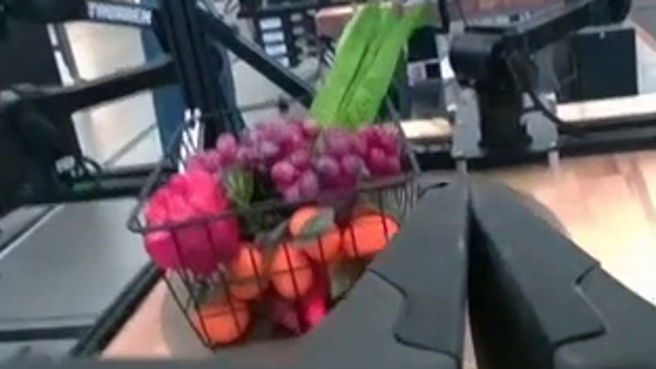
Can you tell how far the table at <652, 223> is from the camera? The table at <652, 223> sits about 23.2 inches away.
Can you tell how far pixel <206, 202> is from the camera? Pixel <206, 202> sits about 20.6 inches away.
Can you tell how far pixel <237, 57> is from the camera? Pixel <237, 57> sits about 32.3 inches away.
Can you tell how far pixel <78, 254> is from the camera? Pixel <78, 254> sits about 110.9 inches away.
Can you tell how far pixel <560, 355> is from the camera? Pixel <560, 355> sits about 2.6 inches away.
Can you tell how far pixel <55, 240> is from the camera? Pixel <55, 240> sits about 118.9 inches away.
